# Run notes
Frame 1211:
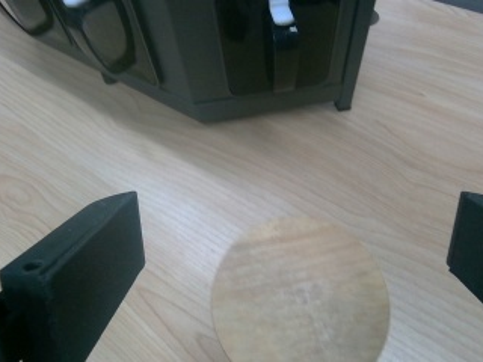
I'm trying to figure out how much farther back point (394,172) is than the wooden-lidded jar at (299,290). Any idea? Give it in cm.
12.8cm
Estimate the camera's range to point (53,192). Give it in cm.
26.3cm
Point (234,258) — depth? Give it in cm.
12.8cm
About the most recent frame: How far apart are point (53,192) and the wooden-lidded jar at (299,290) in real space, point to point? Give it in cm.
22.2cm
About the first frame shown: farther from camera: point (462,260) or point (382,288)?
Point (382,288)
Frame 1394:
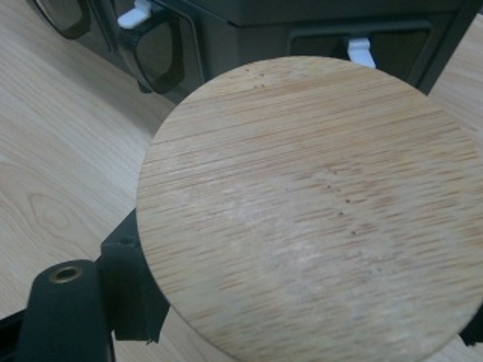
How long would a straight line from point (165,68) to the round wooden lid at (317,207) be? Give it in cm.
22.2cm
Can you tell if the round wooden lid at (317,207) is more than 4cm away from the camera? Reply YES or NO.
YES
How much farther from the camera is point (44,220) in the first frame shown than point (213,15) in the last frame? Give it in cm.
6.6cm
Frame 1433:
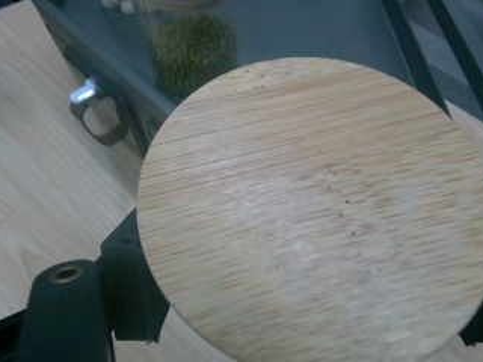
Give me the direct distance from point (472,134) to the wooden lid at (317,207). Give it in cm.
42.9cm
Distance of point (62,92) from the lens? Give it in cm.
40.4cm
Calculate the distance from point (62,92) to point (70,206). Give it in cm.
15.6cm
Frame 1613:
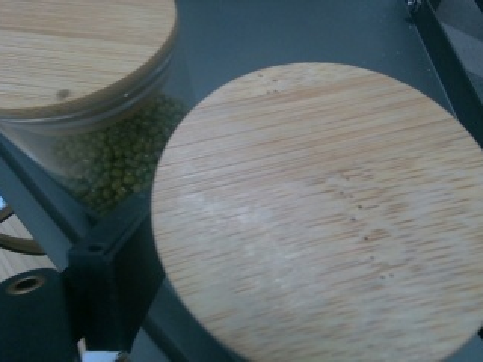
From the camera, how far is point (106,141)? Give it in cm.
10.5cm
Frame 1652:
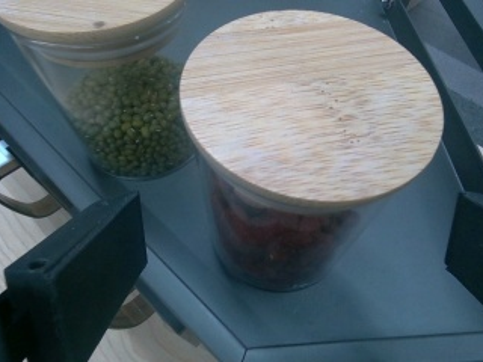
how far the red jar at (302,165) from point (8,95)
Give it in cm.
20.3cm
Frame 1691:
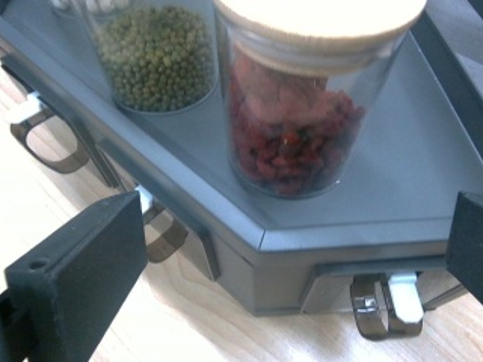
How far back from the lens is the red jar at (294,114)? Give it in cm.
11.2cm
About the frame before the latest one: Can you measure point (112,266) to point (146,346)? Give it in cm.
18.8cm
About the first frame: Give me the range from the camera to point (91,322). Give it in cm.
7.2cm
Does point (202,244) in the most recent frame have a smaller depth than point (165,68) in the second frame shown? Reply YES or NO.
YES
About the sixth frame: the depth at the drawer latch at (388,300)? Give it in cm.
14.5cm
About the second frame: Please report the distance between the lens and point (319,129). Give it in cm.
6.0cm
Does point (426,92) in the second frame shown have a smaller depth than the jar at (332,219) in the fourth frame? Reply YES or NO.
NO
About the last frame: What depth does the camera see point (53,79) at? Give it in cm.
17.9cm
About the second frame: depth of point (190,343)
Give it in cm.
20.4cm
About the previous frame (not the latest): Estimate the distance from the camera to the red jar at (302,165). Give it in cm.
7.3cm
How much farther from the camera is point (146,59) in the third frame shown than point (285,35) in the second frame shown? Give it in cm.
7.9cm
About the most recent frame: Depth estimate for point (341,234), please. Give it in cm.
12.4cm
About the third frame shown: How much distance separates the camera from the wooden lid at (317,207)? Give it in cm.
5.5cm
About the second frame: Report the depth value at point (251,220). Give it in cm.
5.4cm
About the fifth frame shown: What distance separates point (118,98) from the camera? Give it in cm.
13.1cm
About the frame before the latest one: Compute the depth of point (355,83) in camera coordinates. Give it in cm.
8.6cm
